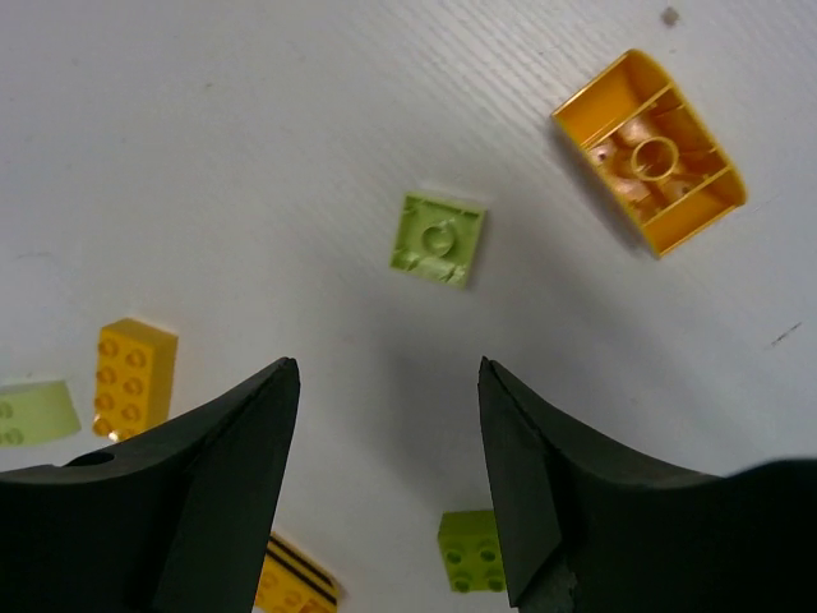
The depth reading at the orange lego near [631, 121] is 16 cm.
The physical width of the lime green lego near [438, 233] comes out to 3 cm.
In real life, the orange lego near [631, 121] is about 6 cm long.
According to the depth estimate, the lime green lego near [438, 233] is 20 cm from the camera.
